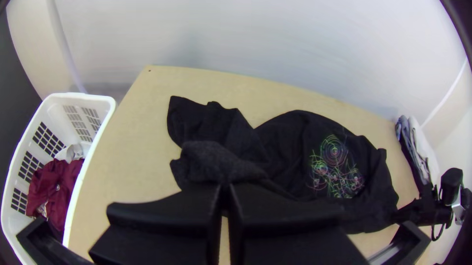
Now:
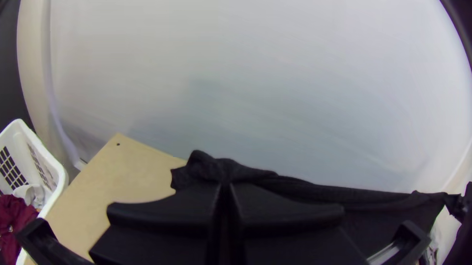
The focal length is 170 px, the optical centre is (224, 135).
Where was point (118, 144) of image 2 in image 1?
[149, 70]
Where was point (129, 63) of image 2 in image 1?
[146, 22]
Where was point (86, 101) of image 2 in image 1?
[111, 58]
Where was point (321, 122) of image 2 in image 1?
[275, 33]
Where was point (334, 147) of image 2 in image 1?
[290, 49]
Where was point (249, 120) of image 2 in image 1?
[229, 38]
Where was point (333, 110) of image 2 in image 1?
[281, 24]
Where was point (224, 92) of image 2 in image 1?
[211, 25]
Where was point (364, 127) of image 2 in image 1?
[309, 34]
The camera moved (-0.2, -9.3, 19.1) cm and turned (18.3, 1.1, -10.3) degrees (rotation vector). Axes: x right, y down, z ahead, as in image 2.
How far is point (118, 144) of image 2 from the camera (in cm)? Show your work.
Same point in image 1: (149, 70)
Lens distortion: too large to triangulate
Depth by eye ≈ 26.4 cm
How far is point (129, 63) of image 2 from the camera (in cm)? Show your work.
Same point in image 1: (146, 22)
Lens distortion: too large to triangulate
Depth by eye ≈ 25.8 cm
